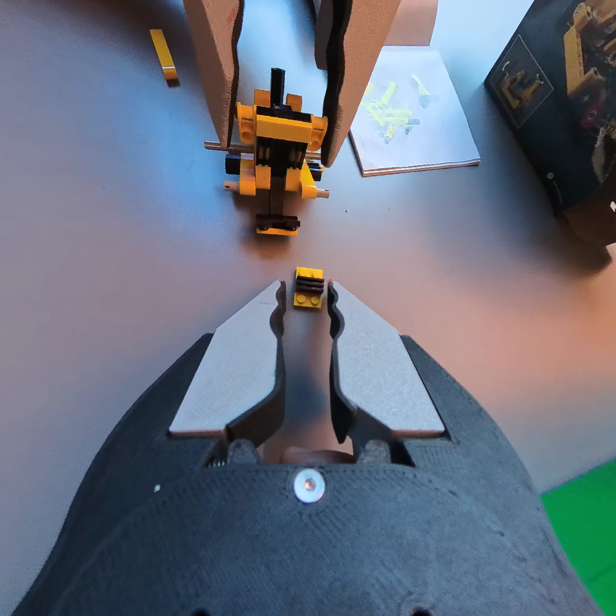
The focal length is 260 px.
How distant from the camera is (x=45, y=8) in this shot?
0.574 feet

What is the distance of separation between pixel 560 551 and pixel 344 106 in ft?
0.50

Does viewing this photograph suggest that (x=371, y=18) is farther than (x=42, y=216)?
No

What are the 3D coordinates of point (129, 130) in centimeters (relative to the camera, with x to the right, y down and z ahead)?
(-11.4, -11.3, 16.4)

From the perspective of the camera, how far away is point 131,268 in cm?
14.5

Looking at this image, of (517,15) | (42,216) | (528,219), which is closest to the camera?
(42,216)

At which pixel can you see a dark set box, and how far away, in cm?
(566, 100), 17.7 cm

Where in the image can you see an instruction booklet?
[416,133]

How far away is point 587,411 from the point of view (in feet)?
0.55

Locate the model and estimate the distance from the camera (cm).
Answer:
[278, 150], 12.5 cm

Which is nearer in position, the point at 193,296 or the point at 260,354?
the point at 260,354

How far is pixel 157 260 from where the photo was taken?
0.486ft

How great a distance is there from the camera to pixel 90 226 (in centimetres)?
14.6

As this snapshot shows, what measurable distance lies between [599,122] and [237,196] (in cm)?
23.6

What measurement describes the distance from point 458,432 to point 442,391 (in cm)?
1.3

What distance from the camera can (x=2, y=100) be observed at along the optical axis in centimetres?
15.5

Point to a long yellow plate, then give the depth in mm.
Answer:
(163,55), 173 mm

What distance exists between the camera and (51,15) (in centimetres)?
17.5

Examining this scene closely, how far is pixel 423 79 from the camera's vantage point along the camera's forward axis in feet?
0.70

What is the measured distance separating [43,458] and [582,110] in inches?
14.42

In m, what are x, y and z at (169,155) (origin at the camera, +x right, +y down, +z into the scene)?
(-0.088, -0.097, 0.165)
